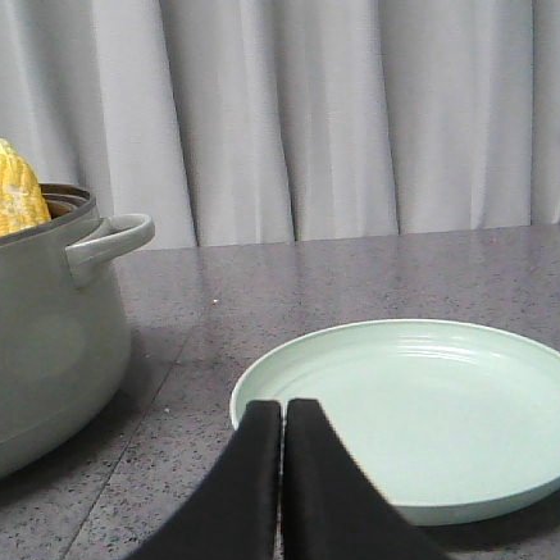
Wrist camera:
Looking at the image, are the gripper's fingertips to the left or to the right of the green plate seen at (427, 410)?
left
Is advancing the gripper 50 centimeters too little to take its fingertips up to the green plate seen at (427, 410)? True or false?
False.
